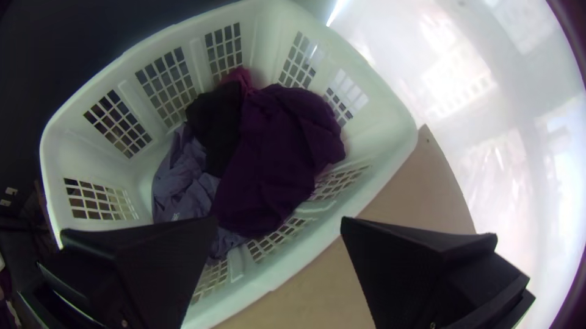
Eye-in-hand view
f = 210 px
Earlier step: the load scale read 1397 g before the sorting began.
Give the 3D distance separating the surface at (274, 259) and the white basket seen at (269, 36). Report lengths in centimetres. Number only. 43.1
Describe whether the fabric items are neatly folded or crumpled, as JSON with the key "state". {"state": "crumpled"}
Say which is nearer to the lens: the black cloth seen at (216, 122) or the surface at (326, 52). surface at (326, 52)
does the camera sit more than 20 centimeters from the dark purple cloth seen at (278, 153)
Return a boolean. True
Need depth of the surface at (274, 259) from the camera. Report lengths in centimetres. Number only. 22.0
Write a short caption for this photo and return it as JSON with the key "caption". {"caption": "A gripper above a white plastic basket with a few dark cloths inside"}
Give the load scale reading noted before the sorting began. 1397 g
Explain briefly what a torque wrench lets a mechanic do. It lets a mechanic tighten a bolt or nut to a specific torque.
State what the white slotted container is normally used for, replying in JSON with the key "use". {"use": "holding and carrying laundry"}
